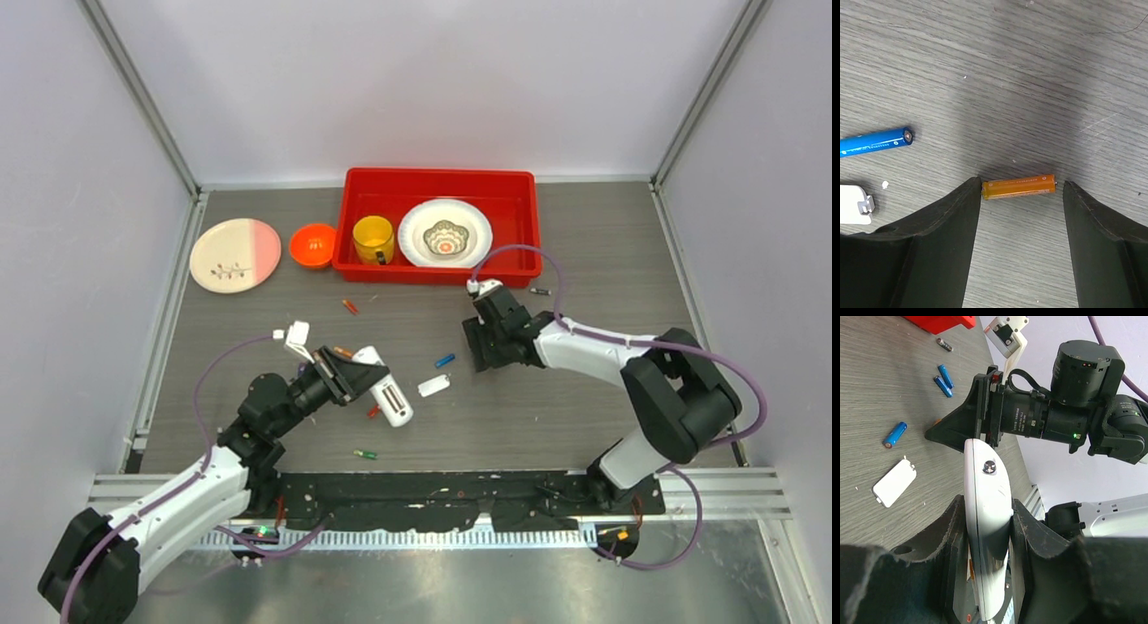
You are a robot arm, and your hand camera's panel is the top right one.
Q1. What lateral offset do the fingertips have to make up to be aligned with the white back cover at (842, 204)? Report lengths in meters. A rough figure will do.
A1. left by 0.11

